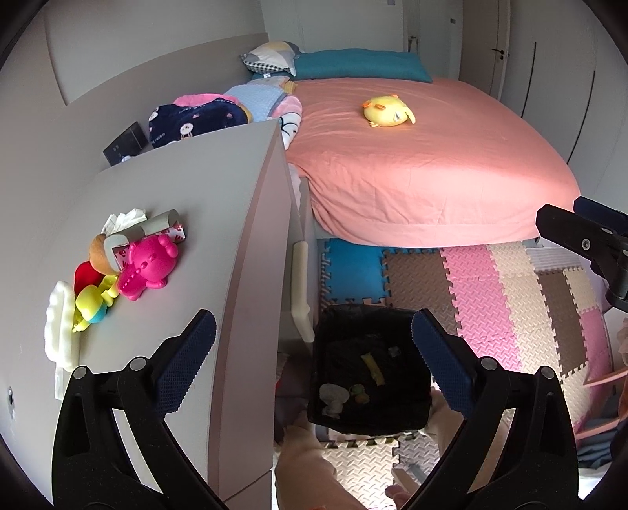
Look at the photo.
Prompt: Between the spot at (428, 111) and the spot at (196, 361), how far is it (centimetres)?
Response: 133.3 cm

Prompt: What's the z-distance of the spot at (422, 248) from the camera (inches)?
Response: 41.7 in

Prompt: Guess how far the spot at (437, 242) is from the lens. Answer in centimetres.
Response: 97.1 cm

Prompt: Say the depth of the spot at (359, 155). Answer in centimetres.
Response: 76.0 cm

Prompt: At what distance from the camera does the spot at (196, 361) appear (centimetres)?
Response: 8.3 cm

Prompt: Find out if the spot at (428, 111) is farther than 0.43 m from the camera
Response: yes

